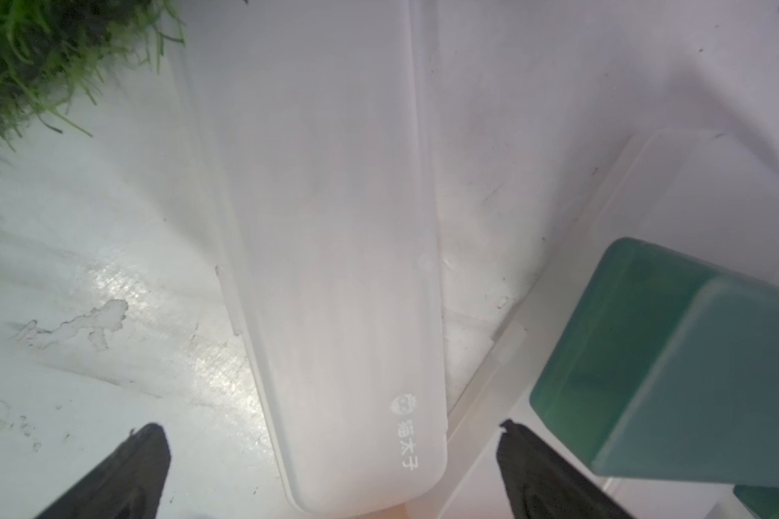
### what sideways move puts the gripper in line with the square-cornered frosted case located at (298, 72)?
Close to 1.4 centimetres to the left.

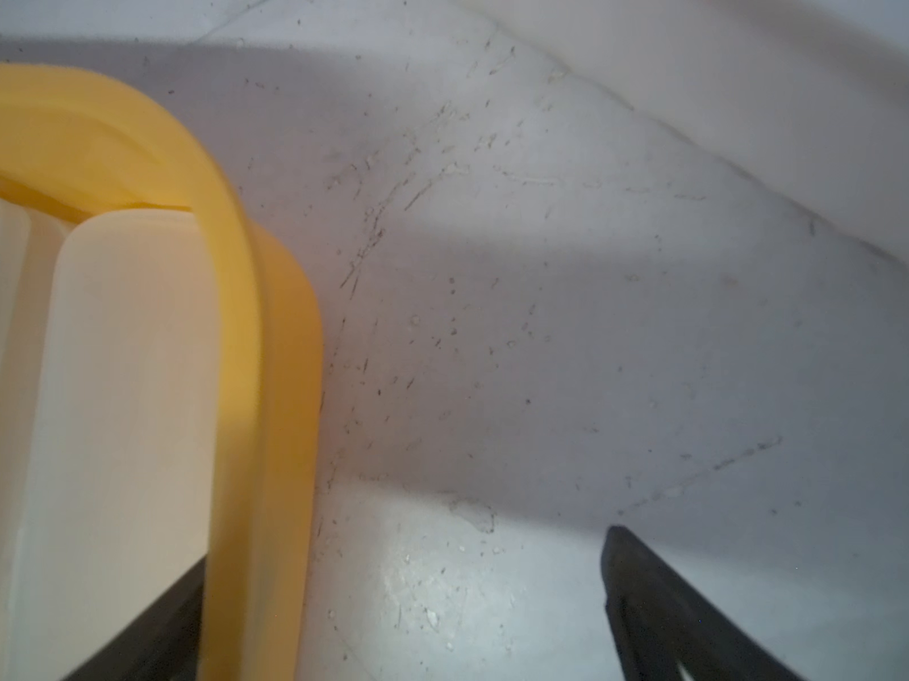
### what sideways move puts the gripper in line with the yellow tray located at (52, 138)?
Close to 8.9 centimetres to the left.

